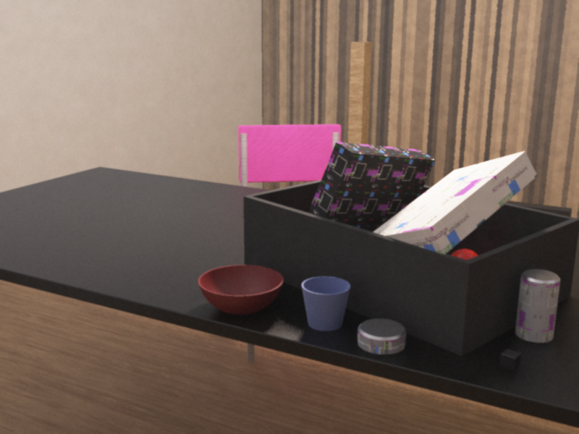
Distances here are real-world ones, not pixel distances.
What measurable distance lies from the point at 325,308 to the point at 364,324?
7.9 centimetres

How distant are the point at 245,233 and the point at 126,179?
101.4 cm

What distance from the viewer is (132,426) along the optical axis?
87.30 inches

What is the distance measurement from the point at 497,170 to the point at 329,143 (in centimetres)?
156.7

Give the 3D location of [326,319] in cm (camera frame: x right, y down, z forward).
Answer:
(6.9, 19.0, 127.1)

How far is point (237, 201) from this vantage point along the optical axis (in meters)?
2.181

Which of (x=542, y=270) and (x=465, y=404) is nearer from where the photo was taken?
(x=542, y=270)

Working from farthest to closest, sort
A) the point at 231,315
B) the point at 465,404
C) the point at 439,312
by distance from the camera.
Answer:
1. the point at 465,404
2. the point at 231,315
3. the point at 439,312

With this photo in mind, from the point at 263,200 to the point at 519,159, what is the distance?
55.0 cm

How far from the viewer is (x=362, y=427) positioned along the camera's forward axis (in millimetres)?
2221

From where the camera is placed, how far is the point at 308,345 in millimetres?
1230

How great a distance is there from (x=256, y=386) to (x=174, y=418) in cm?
33.4

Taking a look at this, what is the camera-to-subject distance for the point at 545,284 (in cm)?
120.0

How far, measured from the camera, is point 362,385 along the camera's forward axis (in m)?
2.474

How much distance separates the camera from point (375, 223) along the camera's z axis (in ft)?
5.155

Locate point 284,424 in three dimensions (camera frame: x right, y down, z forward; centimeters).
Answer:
(-1.5, 67.5, 223.4)

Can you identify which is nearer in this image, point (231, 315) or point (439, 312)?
point (439, 312)

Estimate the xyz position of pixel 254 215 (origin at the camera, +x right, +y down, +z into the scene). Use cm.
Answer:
(-7.9, -0.2, 155.1)

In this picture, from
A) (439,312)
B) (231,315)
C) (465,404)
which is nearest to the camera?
(439,312)

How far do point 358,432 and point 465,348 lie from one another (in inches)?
43.43

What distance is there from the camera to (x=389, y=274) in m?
1.281

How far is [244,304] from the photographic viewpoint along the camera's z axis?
1.301 metres

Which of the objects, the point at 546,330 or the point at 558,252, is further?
the point at 558,252
